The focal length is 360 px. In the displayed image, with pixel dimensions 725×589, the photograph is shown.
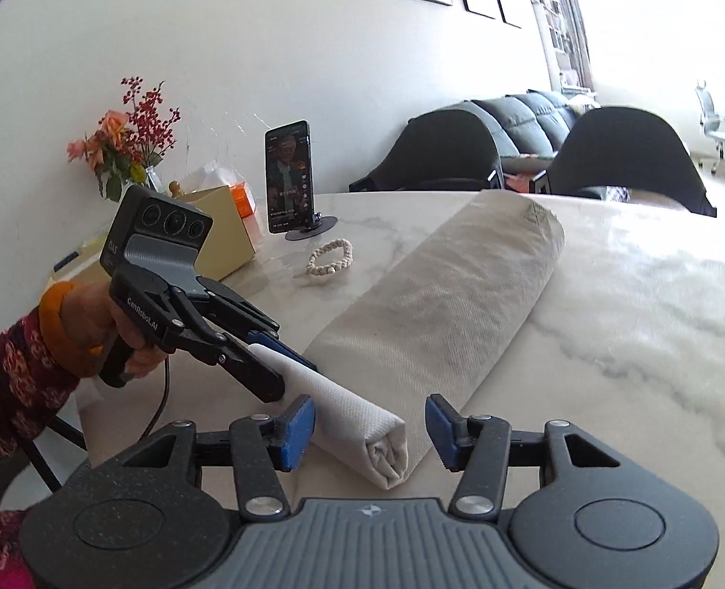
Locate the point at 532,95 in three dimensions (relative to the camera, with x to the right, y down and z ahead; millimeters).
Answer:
(1300, -1578, 2242)

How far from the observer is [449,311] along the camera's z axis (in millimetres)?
234

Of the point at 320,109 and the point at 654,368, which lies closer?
the point at 654,368

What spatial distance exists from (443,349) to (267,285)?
0.871 feet

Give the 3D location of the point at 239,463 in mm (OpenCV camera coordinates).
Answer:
(-28, 37, 70)

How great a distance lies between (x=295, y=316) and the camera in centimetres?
33.8

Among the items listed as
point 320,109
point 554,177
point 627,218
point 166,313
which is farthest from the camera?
point 320,109

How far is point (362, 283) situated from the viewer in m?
0.360

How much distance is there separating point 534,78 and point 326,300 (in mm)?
3400

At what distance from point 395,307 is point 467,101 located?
1.831m

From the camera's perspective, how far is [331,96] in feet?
3.689

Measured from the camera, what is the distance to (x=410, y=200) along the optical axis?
56.1 centimetres

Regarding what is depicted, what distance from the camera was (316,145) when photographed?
3.707 ft

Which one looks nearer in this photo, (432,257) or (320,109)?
(432,257)

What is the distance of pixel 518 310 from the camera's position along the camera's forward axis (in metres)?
0.236

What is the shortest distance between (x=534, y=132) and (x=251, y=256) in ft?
6.772

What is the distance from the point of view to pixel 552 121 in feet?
7.077
